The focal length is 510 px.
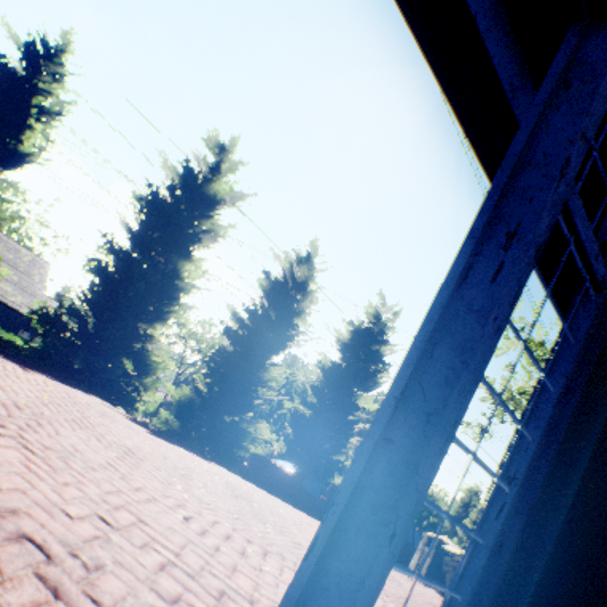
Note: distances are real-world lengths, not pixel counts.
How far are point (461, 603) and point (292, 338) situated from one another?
62.3ft

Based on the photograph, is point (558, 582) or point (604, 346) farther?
point (604, 346)

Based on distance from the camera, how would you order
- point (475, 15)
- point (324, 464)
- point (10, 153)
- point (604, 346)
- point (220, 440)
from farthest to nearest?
1. point (324, 464)
2. point (220, 440)
3. point (10, 153)
4. point (475, 15)
5. point (604, 346)

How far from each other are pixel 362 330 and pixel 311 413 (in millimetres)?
4683

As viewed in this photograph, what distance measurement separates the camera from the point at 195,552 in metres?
3.43

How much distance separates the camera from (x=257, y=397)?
20.1 meters

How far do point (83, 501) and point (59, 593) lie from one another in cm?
150

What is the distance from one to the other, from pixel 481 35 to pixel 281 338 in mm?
17697

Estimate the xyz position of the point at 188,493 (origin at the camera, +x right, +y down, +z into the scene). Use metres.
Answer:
(-1.31, 2.18, 5.54)

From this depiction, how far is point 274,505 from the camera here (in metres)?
8.06

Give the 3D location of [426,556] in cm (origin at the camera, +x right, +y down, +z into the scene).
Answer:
(228, 470, 885)

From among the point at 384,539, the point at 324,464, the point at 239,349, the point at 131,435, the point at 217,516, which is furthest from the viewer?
the point at 324,464

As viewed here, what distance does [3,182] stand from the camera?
47.9 feet

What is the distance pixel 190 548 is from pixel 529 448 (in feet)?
9.15

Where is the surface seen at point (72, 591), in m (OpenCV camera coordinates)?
(-0.96, 1.19, 1.93)

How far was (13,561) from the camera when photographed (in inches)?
76.2

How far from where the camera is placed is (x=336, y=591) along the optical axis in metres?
0.98

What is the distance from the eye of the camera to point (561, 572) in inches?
58.2

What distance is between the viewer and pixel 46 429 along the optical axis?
4.97 m

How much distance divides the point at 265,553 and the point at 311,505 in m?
11.4

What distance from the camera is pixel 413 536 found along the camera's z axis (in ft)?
41.0

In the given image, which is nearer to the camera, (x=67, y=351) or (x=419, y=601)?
(x=419, y=601)

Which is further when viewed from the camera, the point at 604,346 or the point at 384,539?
the point at 604,346
